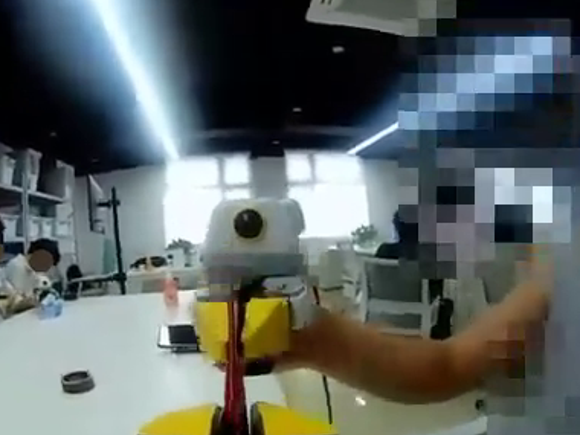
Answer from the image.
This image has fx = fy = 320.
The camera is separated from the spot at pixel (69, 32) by 1.69 meters.
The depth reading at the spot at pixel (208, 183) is 4.87 meters.
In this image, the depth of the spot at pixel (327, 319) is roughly 0.30 meters.
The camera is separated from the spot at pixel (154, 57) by 2.34 meters.
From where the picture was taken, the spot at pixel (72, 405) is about 0.44 meters away.
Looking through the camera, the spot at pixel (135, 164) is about 4.72 meters away.
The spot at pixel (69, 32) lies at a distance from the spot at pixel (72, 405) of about 2.47 meters.
